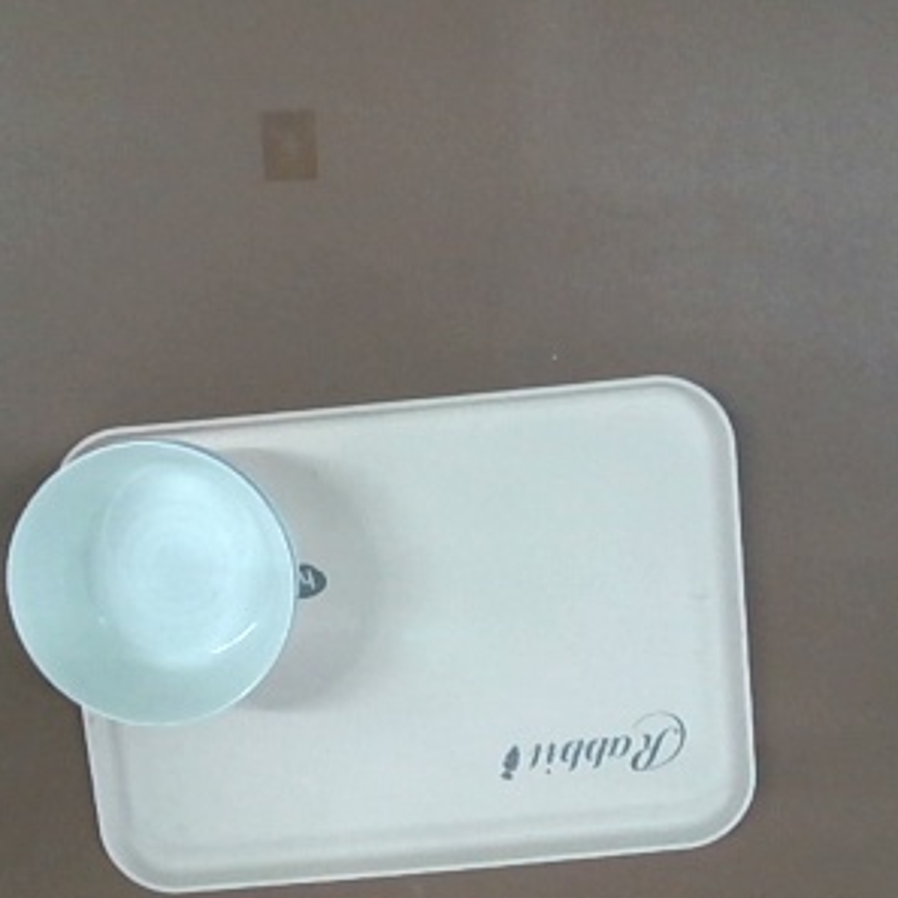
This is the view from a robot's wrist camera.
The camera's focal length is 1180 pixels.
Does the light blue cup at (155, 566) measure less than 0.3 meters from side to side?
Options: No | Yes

Yes

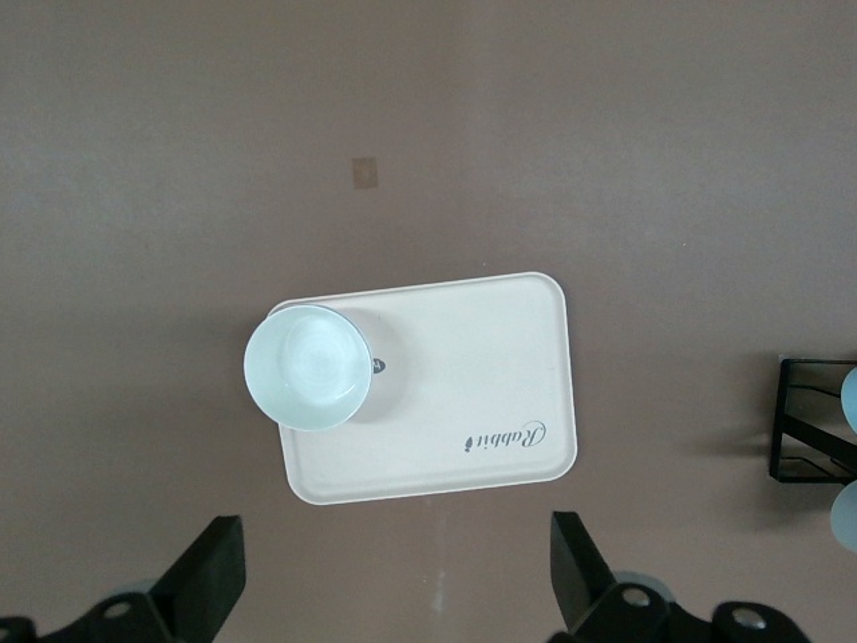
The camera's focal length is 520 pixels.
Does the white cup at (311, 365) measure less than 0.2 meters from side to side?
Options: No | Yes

Yes

